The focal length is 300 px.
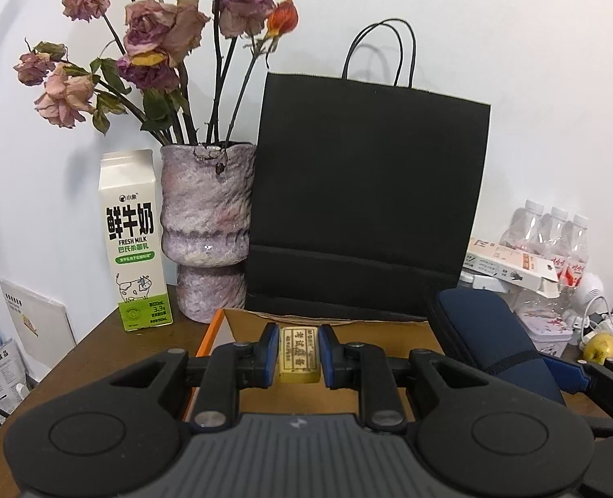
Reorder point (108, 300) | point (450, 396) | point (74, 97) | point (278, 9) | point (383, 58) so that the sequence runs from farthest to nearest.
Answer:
point (108, 300), point (383, 58), point (74, 97), point (278, 9), point (450, 396)

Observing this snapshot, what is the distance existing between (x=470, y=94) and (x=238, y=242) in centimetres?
39.2

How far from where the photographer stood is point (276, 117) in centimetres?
30.2

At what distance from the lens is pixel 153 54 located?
198mm

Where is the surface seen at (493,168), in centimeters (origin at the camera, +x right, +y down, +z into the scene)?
(28.6, -12.4, 38.7)

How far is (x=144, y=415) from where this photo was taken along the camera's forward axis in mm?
53

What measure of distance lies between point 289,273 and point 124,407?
301 millimetres

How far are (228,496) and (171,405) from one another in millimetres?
41

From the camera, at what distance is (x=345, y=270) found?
34.6 cm

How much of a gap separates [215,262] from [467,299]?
278 mm

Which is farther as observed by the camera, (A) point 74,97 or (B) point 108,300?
(B) point 108,300

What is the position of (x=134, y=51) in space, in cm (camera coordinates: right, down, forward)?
(-15.0, -17.6, 19.1)

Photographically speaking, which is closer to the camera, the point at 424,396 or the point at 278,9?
the point at 424,396

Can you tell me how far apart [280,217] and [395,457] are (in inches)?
11.92

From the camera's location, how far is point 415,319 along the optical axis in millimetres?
349

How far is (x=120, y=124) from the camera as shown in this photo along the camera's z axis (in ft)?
1.403

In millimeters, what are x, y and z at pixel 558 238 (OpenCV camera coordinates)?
(430, -21, 382)

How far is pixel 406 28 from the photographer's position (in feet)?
1.096

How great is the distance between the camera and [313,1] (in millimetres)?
334

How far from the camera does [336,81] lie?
286 millimetres

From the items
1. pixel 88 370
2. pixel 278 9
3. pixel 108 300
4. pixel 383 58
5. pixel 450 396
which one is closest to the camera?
pixel 450 396

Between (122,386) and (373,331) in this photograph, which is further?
(373,331)

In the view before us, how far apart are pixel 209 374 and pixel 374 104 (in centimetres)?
29.8
